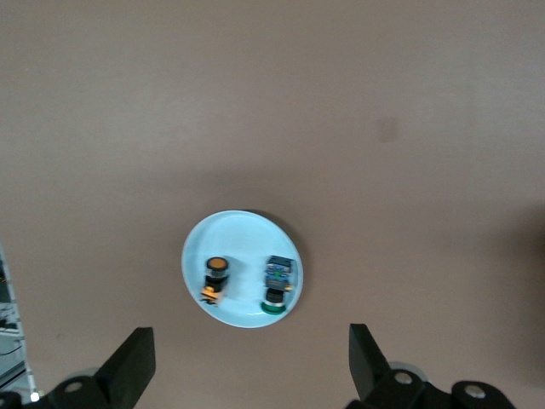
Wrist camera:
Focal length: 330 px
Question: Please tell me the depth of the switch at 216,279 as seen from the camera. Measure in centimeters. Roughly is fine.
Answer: 48 centimeters.

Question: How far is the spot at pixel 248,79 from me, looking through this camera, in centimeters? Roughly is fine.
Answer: 44 centimeters.

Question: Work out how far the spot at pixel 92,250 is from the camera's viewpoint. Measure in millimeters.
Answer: 571 millimeters.

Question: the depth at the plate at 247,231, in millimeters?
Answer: 487 millimeters.

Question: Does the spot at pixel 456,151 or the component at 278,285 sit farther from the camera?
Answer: The component at 278,285.

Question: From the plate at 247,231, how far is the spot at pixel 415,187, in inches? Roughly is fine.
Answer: 9 inches.

